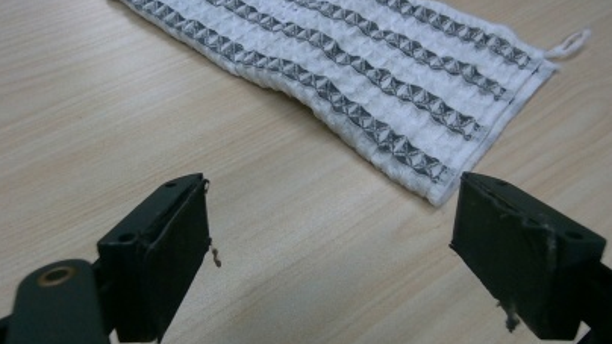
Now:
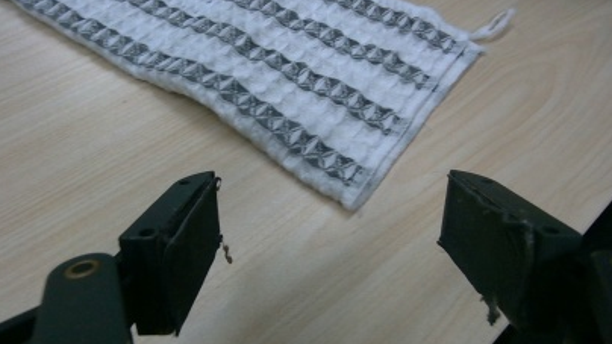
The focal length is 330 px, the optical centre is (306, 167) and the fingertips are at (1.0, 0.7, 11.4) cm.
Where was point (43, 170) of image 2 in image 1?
[151, 149]
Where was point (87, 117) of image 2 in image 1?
[188, 105]
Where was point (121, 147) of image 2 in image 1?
[221, 134]
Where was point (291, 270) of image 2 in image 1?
[382, 255]
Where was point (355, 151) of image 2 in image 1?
[439, 153]
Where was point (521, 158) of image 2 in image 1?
[599, 172]
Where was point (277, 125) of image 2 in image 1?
[367, 123]
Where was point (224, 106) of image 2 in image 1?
[320, 103]
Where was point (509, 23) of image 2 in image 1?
[584, 43]
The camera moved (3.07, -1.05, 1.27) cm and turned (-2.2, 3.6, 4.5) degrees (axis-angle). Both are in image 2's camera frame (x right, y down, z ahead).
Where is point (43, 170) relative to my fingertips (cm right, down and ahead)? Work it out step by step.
Same point in image 1: (151, 149)
Lens distortion: small
Corrected for the turn = (151, 149) rotated by (2.2, -3.6, -4.5) degrees = (123, 149)
Disparity in x = 123 − 43 = 80 px
Pixels from centre = 123 − 306 = -183 px
Depth = (focal length × move right − pixels from centre × move ahead) ÷ disparity = (330 × 3.07 − (-183) × 1.27) ÷ 80 = (1013.1 − (-232.41)) ÷ 80 = 1245.51 ÷ 80 = 15.6 cm
Right of the camera ≈ -12.6 cm
Down from the camera ≈ 0.2 cm
Offset = (right, down, depth) − fingertips = (-12.6, 0.2, 15.6) − (1.0, 0.7, 11.4) = (-13.6, -0.5, 4.2) cm
Between the fingers? no
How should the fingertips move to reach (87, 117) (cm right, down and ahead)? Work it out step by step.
Same point in image 1: (188, 105)
Lens distortion: small
Corrected for the turn = (188, 105) rotated by (2.2, -3.6, -4.5) degrees = (158, 101)
Disparity in x = 158 − 87 = 71 px
Pixels from centre = 158 − 306 = -148 px
Depth = (focal length × move right − pixels from centre × move ahead) ÷ disparity = (330 × 3.07 − (-148) × 1.27) ÷ 71 = (1013.1 − (-187.96)) ÷ 71 = 1201.06 ÷ 71 = 16.9 cm
Right of the camera = (x − centre x) × depth ÷ focal length = (87 − 306) × 16.9 ÷ 330 = -11.2 cm
Down from the camera = (y − centre y) × depth ÷ focal length = (117 − 167) × 16.9 ÷ 330 = -2.6 cm
Offset = (right, down, depth) − fingertips = (-11.2, -2.6, 16.9) − (1.0, 0.7, 11.4) = (-12.2, -3.3, 5.5) cm
Between the fingers? no
